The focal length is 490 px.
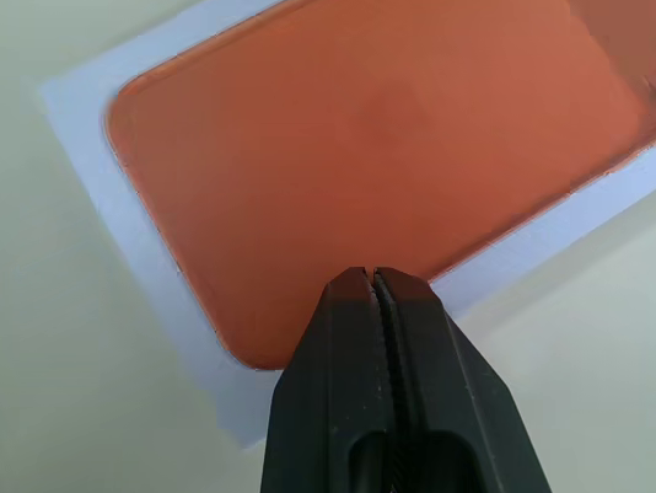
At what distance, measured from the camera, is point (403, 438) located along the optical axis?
6.0 cm

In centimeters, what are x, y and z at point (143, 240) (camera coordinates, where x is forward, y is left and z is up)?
(10.2, 3.9, 0.1)

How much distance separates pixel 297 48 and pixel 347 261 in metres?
0.051

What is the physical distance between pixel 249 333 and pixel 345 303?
2.9cm

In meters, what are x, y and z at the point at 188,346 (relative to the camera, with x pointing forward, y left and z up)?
(0.097, 0.028, -0.020)

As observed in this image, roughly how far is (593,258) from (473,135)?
46 millimetres

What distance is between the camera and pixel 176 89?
108mm

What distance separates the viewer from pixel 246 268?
0.099 metres

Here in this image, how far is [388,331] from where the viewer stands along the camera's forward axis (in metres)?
0.073

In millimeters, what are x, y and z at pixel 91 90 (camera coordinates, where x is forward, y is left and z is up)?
(110, 54, 36)

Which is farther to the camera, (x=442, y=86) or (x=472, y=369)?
(x=442, y=86)

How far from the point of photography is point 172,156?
10.4cm

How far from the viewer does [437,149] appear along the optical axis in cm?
10.8

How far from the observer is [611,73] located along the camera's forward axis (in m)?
0.116

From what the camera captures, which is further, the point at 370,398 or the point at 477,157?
the point at 477,157

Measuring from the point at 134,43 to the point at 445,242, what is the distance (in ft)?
0.289

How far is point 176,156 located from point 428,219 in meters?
0.056

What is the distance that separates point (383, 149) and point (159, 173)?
4.9cm

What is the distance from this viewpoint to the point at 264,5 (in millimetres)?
117

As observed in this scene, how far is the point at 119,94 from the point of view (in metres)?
0.108
